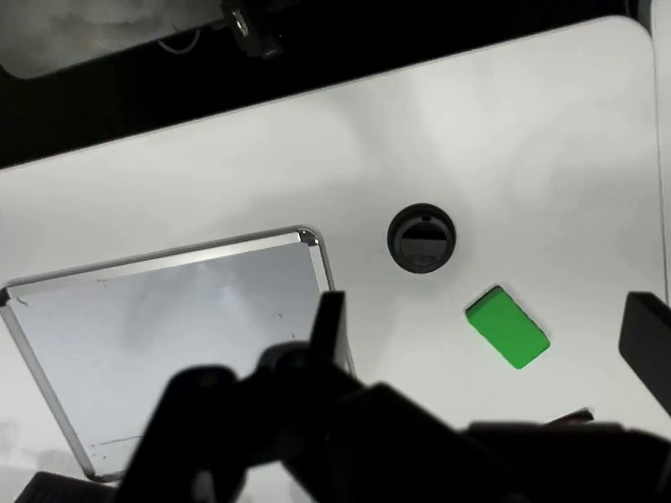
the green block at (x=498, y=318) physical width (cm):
5.5
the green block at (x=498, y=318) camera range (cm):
61.5
